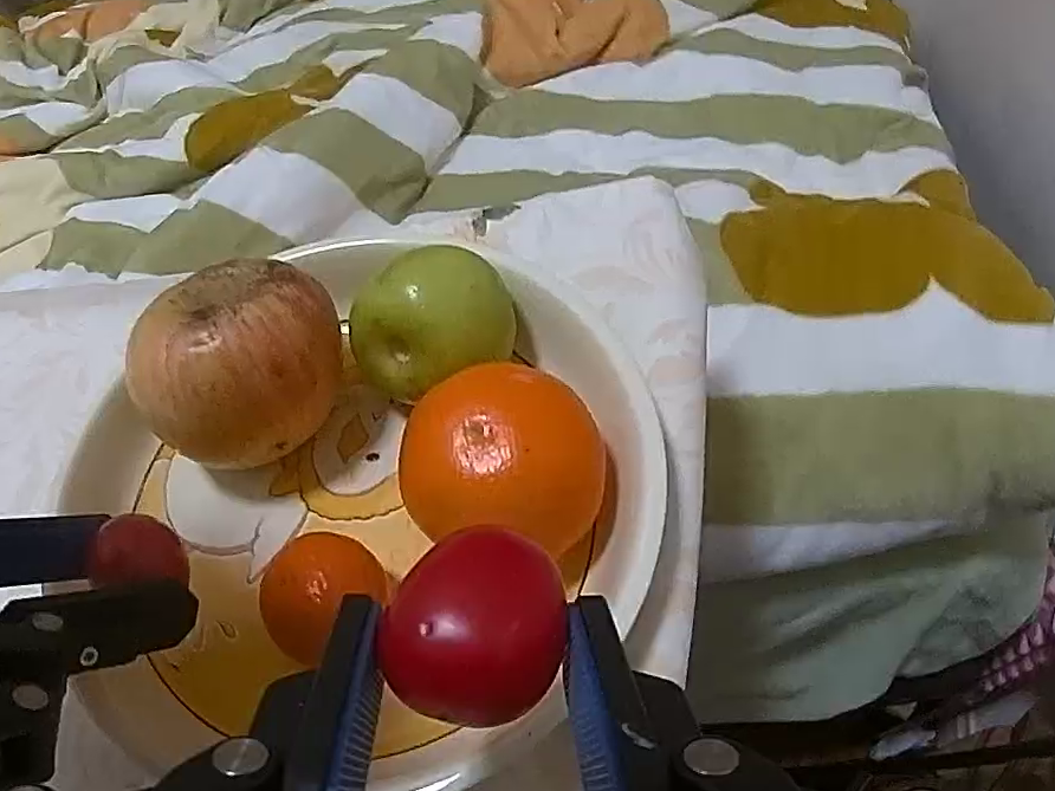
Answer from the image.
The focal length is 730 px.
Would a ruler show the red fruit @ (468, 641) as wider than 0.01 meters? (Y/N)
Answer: Y
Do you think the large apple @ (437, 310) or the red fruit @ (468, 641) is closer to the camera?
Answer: The red fruit is closer to the camera.
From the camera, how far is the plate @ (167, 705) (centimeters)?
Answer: Estimated at 19.9 centimeters.
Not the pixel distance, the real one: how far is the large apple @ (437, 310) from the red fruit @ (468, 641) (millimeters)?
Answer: Looks like 132 millimeters.
